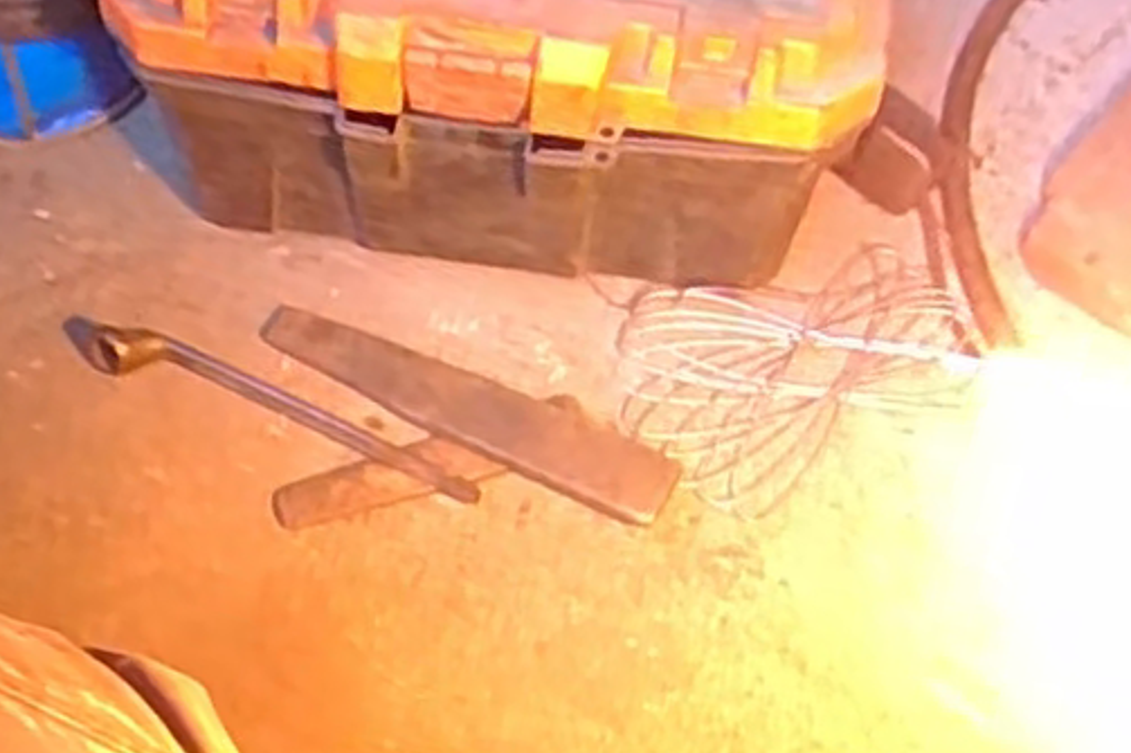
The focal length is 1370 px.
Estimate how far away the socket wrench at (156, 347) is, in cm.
78.9
